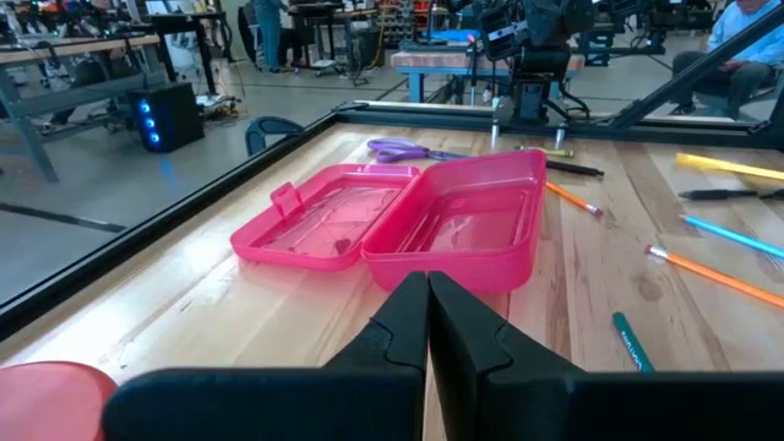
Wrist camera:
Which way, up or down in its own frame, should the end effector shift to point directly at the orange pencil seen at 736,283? Down
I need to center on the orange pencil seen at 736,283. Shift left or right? Right
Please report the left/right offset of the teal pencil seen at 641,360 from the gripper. Right by 0.153 meters
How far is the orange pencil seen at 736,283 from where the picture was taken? Approximately 0.323 meters
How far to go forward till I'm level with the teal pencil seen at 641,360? Approximately 0.118 meters
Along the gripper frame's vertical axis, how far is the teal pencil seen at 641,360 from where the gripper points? Down by 0.119 meters
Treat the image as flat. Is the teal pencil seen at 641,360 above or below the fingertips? Below
